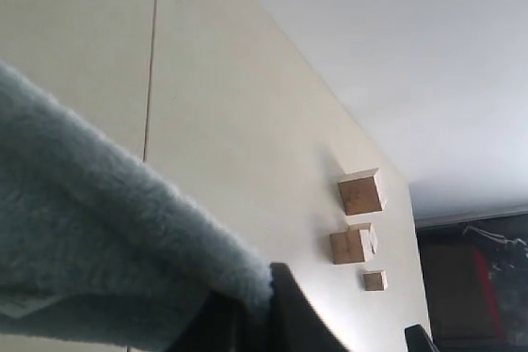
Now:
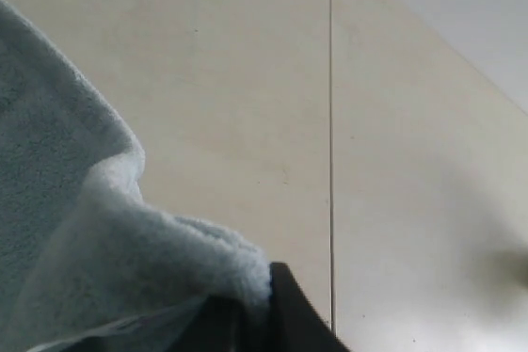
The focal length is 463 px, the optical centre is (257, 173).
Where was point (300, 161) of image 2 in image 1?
[111, 118]
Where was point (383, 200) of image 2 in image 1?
[198, 166]
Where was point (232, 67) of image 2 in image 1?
[33, 2]
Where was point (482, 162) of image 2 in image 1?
[293, 138]
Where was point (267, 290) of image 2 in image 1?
on the gripper
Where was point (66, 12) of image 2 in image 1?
out of view
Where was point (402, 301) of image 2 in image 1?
hidden
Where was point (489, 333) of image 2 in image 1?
hidden
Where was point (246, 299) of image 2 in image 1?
on the gripper
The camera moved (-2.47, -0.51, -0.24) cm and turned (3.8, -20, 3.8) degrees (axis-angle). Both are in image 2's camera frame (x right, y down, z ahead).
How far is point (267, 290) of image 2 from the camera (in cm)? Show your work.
Match in image 1: it moves with the camera, so can't triangulate
Estimated depth ≈ 10.0 cm
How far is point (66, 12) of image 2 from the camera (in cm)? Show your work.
Match in image 1: out of view, so can't triangulate
Estimated depth ≈ 34.8 cm
